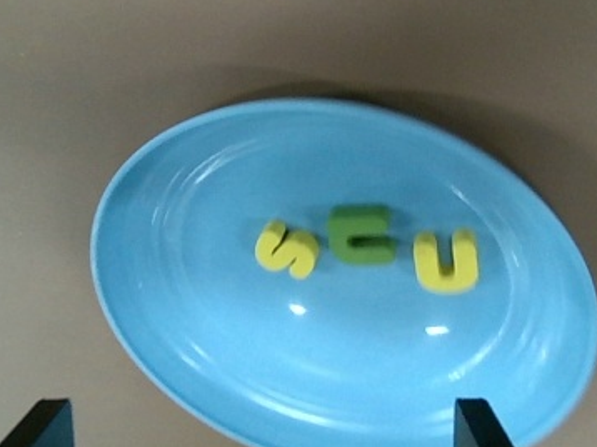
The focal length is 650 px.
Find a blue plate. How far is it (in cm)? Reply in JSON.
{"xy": [204, 312], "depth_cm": 28.6}
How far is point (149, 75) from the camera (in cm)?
23.5
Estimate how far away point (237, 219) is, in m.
0.256
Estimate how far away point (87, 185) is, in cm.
27.1
